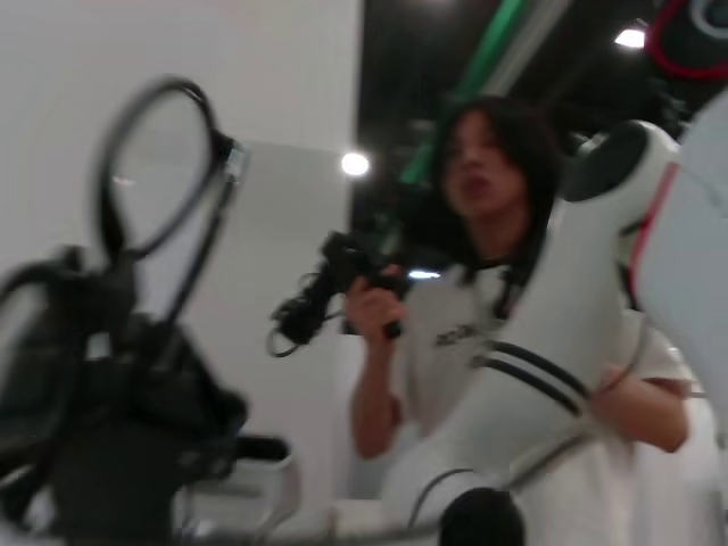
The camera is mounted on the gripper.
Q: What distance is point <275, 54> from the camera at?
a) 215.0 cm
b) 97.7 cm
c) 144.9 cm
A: a
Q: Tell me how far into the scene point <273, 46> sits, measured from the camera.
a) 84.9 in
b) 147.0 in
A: a
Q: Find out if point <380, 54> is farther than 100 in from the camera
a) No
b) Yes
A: b
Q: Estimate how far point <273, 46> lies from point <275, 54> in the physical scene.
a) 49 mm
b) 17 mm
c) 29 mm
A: c
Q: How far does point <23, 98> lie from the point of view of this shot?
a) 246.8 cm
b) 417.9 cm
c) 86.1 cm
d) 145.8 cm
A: c
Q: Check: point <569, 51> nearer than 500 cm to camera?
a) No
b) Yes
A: b
